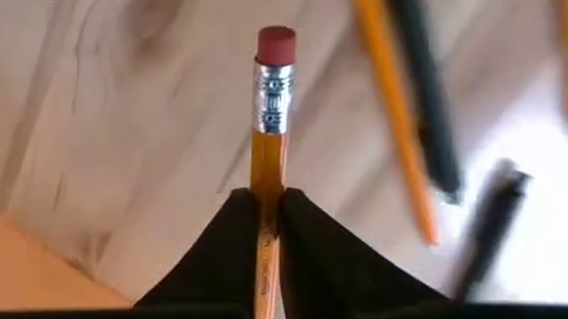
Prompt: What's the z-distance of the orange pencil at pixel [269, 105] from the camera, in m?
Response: 0.092

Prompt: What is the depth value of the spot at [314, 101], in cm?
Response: 19.1

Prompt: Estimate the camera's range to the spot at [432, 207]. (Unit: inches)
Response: 9.4

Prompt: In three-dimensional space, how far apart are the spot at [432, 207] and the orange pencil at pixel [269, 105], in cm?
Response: 16.6

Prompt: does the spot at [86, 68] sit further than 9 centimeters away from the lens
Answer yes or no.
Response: yes

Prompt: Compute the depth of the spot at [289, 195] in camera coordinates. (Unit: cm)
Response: 10.3

